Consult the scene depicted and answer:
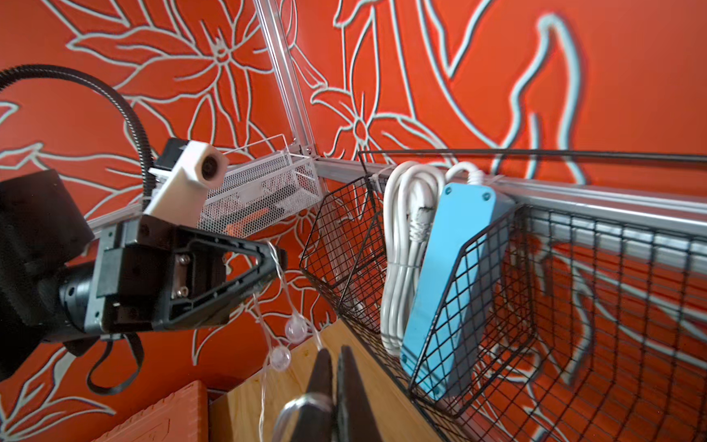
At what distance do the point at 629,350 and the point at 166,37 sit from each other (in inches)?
29.17

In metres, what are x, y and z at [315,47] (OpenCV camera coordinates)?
(-0.069, -0.284, 0.462)

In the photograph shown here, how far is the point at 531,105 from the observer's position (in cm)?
22.6

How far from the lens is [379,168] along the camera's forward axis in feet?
1.341

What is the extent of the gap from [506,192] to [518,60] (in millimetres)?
97

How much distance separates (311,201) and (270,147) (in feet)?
0.601

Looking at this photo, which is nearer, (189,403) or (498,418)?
(498,418)

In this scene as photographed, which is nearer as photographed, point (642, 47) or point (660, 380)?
point (642, 47)

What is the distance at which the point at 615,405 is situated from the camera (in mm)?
278

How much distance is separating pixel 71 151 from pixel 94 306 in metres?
0.468

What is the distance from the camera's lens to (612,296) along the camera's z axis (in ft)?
0.784

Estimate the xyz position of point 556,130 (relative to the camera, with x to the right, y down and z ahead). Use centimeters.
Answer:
(15.6, -6.6, 21.9)

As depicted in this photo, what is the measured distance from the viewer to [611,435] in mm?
293

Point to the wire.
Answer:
[298, 404]

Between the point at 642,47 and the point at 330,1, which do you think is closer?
the point at 642,47

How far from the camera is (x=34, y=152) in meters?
0.413

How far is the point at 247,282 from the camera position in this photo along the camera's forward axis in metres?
0.191

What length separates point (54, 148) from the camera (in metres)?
0.424
